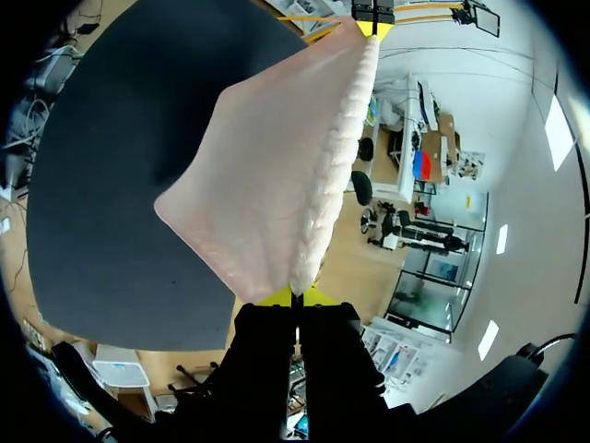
- distance between the spot at pixel (x=390, y=105) and the spot at pixel (x=406, y=256) (centimetres): 361
- the spot at pixel (x=412, y=225) depth value (centimetres): 246
- the spot at pixel (x=365, y=188) → the spot at pixel (x=194, y=128) length (centimetres): 114
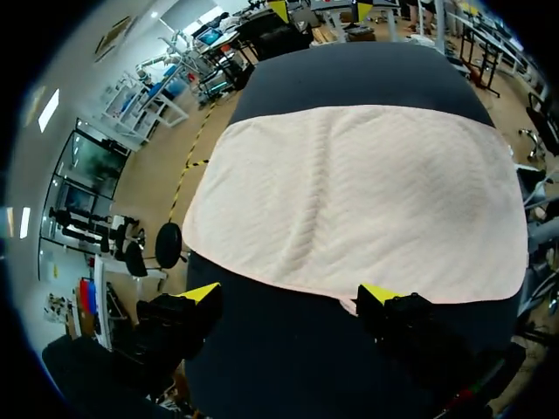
- distance between the spot at pixel (x=308, y=374) and the towel near (x=358, y=191) (centimetres): 29
- the towel near (x=358, y=191) depth value (centimetres): 26
- the spot at pixel (x=183, y=179) → the spot at pixel (x=148, y=182) length (centimetres): 105
